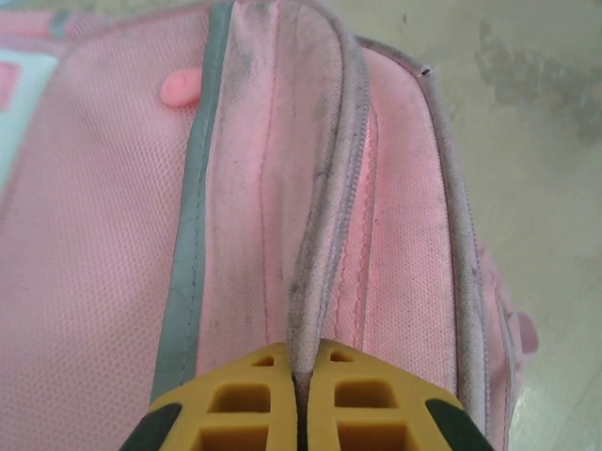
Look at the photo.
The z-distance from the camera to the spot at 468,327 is 3.5 inches.
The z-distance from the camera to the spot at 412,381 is 2.7 inches.
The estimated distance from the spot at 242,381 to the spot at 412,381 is 1.3 inches.
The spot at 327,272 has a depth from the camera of 3.3 inches.
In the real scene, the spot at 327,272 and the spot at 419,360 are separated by 1.2 inches, point to point.
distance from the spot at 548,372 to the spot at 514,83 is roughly 10.7 inches
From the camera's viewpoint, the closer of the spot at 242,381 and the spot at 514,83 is the spot at 242,381.
